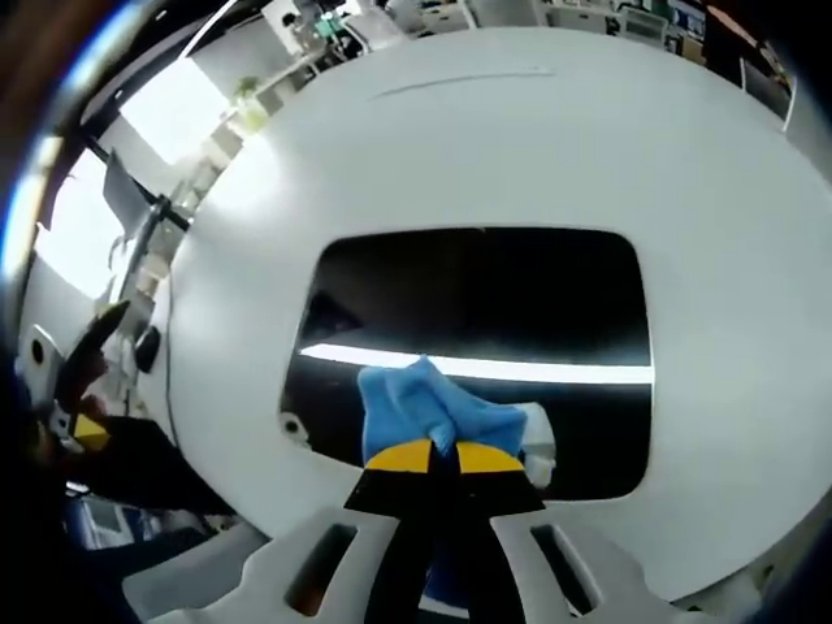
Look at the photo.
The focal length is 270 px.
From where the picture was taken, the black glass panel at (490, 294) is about 6.1 inches away.
